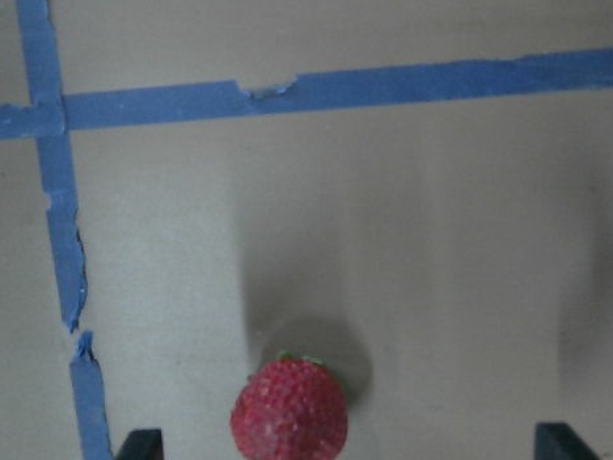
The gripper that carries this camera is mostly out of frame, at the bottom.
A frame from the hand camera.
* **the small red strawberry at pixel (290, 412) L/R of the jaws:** left
